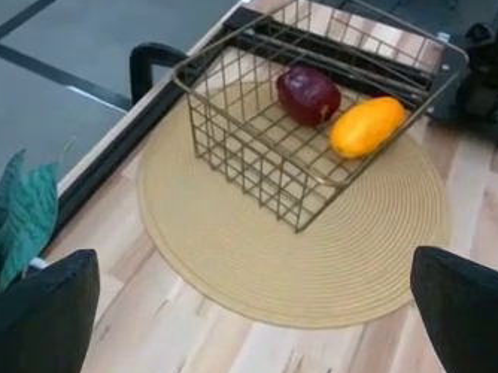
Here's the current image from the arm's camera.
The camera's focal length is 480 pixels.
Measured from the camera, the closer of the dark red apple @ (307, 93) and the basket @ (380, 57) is the dark red apple.
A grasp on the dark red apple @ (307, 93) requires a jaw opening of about 3 inches.
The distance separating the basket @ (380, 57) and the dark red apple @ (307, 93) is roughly 8 inches.
